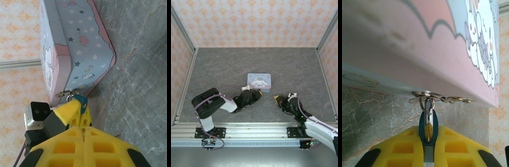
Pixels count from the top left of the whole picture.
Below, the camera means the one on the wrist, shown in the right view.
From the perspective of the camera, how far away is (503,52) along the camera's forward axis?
24.15 inches

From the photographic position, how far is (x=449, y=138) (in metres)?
0.074

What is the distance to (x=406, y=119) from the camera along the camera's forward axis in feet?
0.426

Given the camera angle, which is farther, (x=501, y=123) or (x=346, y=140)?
(x=501, y=123)

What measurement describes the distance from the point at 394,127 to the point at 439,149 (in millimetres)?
63

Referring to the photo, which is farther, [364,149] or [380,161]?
[364,149]

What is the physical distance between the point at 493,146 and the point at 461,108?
41.7 cm

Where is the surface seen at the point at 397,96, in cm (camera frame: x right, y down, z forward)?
(-2.5, 1.1, 12.1)

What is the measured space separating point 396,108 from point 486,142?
0.467 metres

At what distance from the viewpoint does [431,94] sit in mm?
80

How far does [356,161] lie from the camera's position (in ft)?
0.289

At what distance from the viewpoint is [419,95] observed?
8.2 centimetres

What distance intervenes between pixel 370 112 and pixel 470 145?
70mm

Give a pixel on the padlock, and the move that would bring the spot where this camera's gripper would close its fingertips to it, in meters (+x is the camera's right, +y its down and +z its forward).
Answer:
(428, 125), offset (0.000, -0.012, -0.018)

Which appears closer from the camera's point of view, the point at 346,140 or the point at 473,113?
the point at 346,140

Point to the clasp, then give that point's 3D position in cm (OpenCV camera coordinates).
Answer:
[437, 97], at (0.7, 0.8, 8.3)

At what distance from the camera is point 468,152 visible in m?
0.060

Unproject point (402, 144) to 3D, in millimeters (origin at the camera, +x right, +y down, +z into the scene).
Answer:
(-12, 31, 70)

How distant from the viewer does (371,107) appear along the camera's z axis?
99 mm
